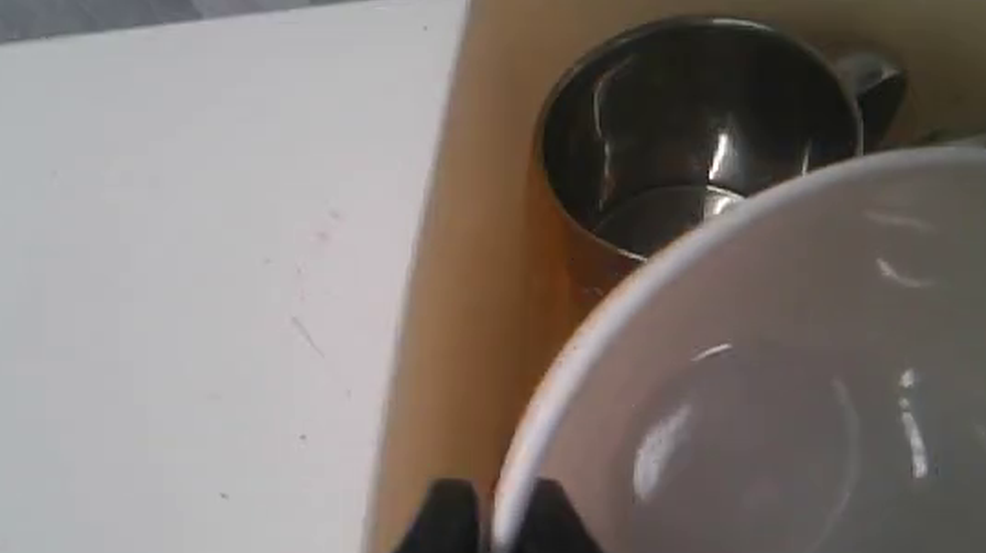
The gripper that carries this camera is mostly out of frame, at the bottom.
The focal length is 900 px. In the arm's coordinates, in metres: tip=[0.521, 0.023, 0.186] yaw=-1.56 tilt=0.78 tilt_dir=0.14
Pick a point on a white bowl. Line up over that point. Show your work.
White bowl: pixel (805, 427)
Where the gripper would land: (495, 545)
Gap right in the image: about 0.048 m
Gap up in the image: about 0.022 m
Image right, in the arm's axes = (cos(yaw), sin(yaw)) = (cos(-1.56), sin(-1.56)) = (0.011, -1.000)
Image up, in the arm's axes = (-sin(yaw), cos(yaw)) = (1.000, 0.011)
Move = gap right * image right + gap up * image up = 0.048 * (0.011, -1.000) + 0.022 * (1.000, 0.011) = (0.023, -0.048) m
Goal = tip + move = (0.521, 0.023) + (0.023, -0.048) = (0.544, -0.025) m
Distance to move = sqrt(0.023^2 + (-0.048)^2) = 0.053 m
Already lined up (within 0.02 m)? 0.053 >= 0.02, so no
